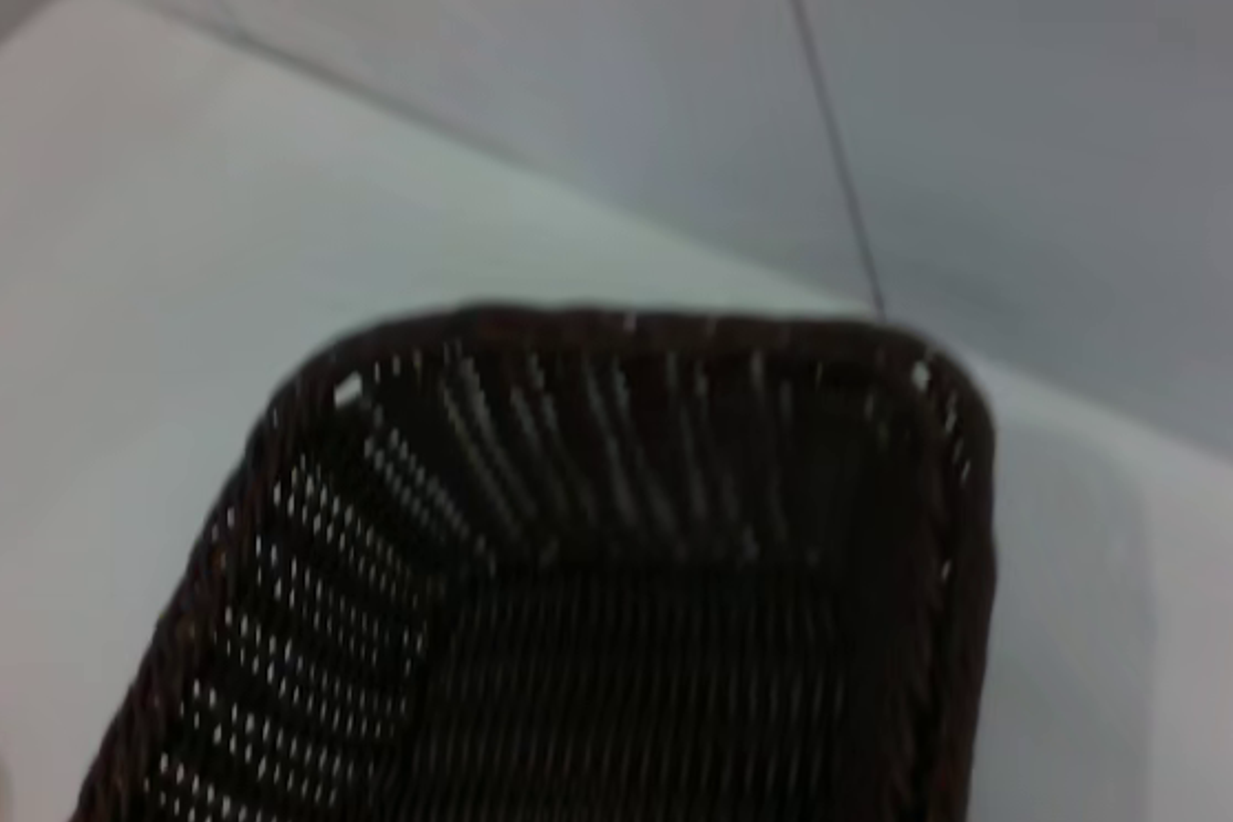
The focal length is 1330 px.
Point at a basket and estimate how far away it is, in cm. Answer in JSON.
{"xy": [566, 659], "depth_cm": 41.1}
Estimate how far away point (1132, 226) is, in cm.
33.6
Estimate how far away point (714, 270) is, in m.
0.496
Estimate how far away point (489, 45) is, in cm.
49.4
